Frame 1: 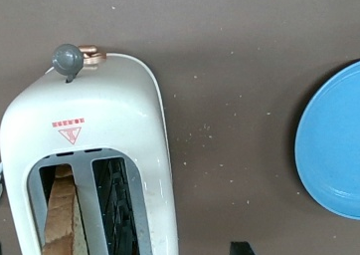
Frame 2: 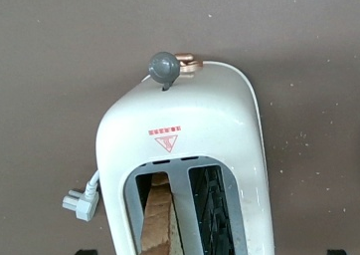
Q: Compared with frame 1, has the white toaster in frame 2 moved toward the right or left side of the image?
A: right
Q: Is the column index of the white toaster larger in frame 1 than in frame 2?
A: no
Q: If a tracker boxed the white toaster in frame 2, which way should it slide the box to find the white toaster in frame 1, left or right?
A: left
